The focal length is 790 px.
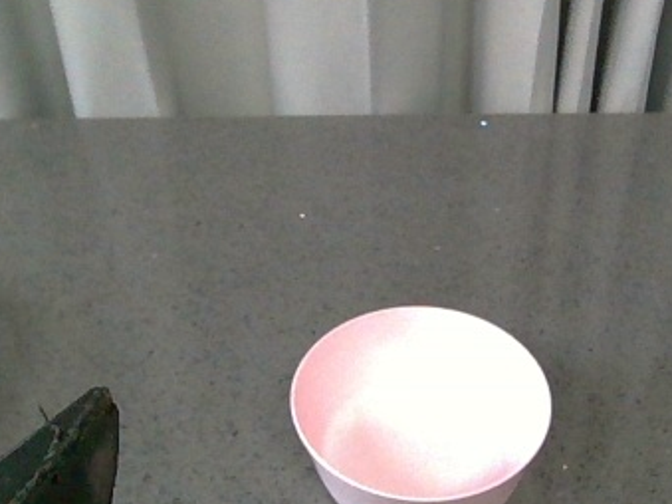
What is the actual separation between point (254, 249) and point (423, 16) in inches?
10.53

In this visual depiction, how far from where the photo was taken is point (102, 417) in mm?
96

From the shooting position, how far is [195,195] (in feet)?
1.983

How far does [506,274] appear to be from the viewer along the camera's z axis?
0.511 metres

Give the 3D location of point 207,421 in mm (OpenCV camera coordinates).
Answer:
(-66, 87, 411)

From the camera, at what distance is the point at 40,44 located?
72.9 cm

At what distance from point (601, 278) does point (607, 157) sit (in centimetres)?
17.6

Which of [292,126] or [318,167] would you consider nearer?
[318,167]

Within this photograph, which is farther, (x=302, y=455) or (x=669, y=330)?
(x=669, y=330)

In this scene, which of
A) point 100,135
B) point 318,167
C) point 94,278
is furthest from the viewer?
point 100,135

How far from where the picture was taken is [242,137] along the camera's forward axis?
684 millimetres

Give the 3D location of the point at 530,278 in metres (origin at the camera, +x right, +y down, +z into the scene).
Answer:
(0.126, 0.017, 0.506)

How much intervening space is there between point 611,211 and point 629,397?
0.631 ft

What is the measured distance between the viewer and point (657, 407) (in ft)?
1.342

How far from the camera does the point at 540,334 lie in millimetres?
463

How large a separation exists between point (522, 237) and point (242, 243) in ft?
0.636

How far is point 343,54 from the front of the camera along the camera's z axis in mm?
684

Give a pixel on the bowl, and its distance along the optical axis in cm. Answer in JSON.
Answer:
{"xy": [419, 421], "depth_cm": 40.6}
